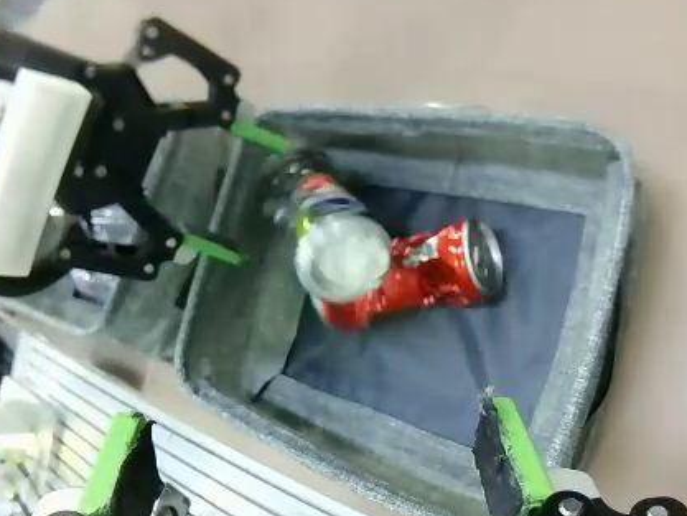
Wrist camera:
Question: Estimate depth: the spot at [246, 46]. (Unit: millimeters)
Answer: roughly 599 millimeters

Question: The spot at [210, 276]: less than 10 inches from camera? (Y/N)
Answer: N

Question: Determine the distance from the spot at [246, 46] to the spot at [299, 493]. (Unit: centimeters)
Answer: roughly 47.8 centimeters

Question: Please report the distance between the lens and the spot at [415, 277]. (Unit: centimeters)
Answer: roughly 38.1 centimeters

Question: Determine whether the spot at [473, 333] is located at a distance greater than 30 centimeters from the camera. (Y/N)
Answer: Y

